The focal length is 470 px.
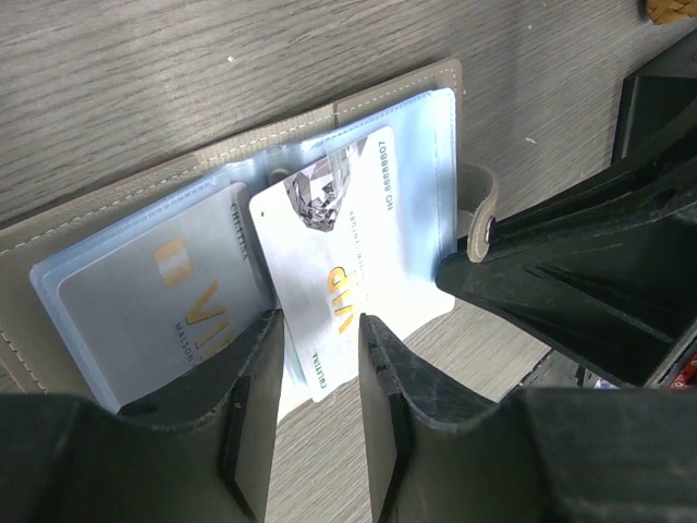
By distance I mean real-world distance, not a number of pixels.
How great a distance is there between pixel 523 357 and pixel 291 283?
0.752ft

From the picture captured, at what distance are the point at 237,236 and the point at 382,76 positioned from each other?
0.233 ft

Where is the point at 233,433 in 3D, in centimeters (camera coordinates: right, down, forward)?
(-1.8, 2.6, 7.1)

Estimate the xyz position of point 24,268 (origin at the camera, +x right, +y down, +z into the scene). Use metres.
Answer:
(-0.073, 0.002, 0.101)

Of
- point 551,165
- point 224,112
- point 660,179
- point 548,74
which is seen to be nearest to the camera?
point 224,112

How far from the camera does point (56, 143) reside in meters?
0.10

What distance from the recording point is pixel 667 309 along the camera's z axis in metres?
0.15

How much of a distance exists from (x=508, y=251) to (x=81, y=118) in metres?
0.14

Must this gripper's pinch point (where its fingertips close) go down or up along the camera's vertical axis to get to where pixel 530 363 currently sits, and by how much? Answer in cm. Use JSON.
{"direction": "down", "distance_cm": 5.2}

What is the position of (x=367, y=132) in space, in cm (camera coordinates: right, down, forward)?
(0.6, -3.9, 14.4)

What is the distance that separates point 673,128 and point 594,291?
0.06m

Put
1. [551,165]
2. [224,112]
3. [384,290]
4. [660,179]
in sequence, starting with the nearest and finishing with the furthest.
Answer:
[224,112] → [660,179] → [384,290] → [551,165]

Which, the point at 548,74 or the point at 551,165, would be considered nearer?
the point at 548,74

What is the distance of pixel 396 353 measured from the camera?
0.343ft

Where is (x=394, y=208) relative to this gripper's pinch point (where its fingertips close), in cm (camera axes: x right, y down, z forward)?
(2.6, -3.7, 1.2)

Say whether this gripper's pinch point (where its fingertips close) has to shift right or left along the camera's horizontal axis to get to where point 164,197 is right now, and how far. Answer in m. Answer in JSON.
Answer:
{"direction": "left", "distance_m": 0.036}

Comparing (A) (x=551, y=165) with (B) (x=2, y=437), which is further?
(A) (x=551, y=165)

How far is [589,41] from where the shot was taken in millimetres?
232

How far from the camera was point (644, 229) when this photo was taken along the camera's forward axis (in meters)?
0.15

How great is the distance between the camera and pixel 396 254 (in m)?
0.17

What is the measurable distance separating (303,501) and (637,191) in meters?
0.18

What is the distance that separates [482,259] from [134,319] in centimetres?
12.1

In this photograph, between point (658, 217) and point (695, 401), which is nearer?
point (695, 401)

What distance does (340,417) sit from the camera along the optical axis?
20.3cm

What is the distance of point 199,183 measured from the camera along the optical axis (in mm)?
120

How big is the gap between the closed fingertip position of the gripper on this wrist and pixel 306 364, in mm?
20

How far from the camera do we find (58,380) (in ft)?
0.38
